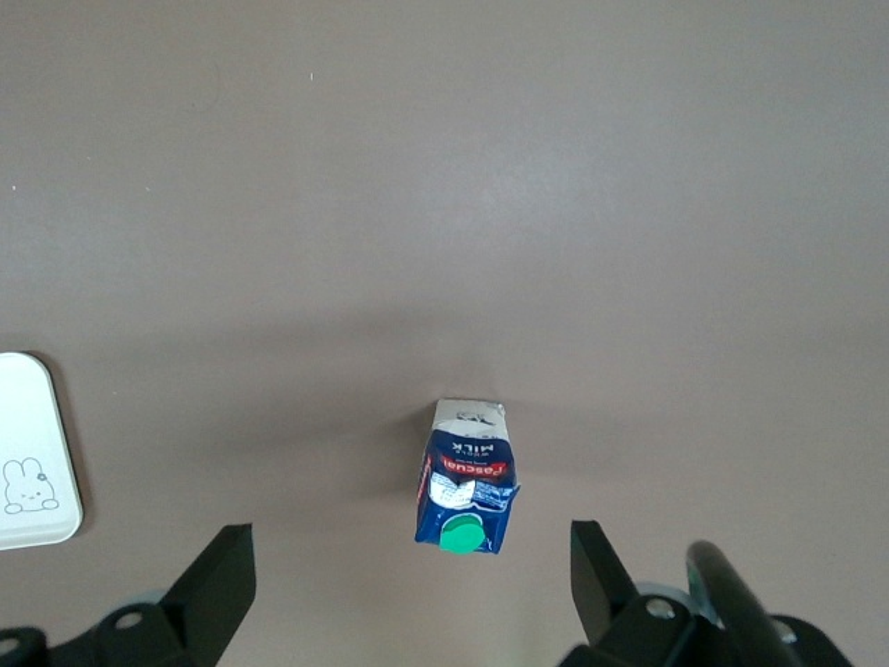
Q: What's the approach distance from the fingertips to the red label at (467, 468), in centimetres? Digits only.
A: 25.5
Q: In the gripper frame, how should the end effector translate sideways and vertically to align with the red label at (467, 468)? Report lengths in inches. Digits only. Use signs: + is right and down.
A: (+1.1, +3.0)
